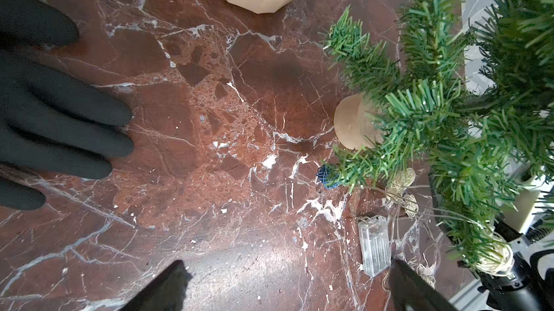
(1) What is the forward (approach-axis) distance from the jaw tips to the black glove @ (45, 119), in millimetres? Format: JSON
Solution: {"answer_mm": 95}
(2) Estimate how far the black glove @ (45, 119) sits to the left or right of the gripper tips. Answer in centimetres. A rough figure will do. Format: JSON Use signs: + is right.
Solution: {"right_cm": -18}
